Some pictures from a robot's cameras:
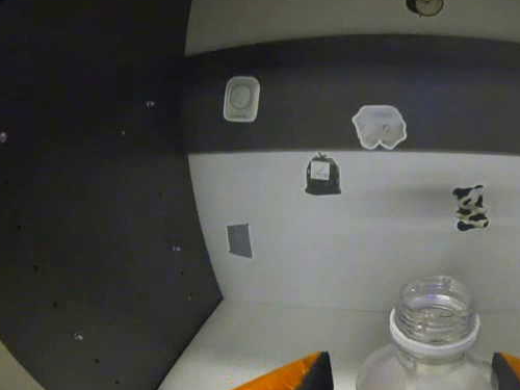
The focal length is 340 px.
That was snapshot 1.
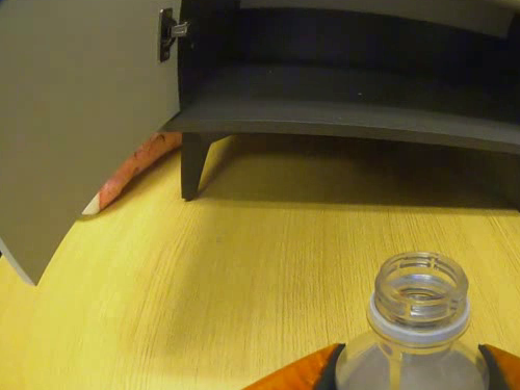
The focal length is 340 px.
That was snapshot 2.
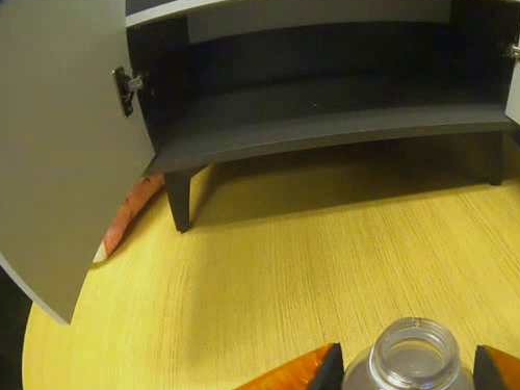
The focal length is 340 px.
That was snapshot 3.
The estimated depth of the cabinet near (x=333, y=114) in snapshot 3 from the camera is 362 millimeters.
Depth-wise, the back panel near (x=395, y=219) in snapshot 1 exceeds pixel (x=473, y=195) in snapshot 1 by 41 millimeters.
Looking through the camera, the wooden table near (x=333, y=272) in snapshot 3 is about 315 millimeters away.
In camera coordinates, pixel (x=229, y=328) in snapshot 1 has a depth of 357 millimeters.
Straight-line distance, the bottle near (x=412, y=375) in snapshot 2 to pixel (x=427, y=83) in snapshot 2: 438 millimeters.
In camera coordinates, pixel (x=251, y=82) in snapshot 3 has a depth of 555 millimeters.
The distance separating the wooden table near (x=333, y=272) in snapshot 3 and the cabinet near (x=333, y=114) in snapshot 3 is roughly 196 millimeters.
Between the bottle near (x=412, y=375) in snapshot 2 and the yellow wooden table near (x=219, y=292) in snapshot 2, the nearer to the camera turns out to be the bottle.
